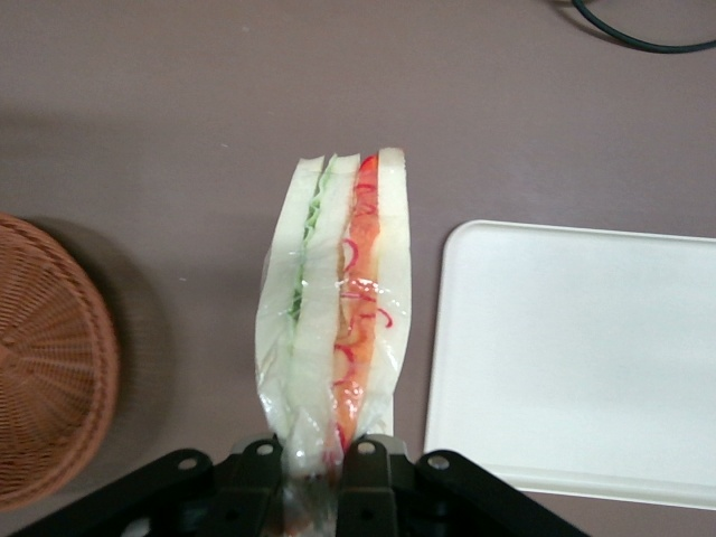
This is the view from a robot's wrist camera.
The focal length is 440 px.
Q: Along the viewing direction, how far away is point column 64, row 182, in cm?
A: ~43.8 centimeters
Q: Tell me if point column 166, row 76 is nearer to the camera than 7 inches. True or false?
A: False
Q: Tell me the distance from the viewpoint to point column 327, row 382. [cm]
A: ~12.8 centimeters
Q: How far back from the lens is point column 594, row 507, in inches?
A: ~17.3 inches
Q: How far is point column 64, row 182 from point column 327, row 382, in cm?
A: ~44.4 centimeters
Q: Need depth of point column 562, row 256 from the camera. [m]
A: ~0.419 meters
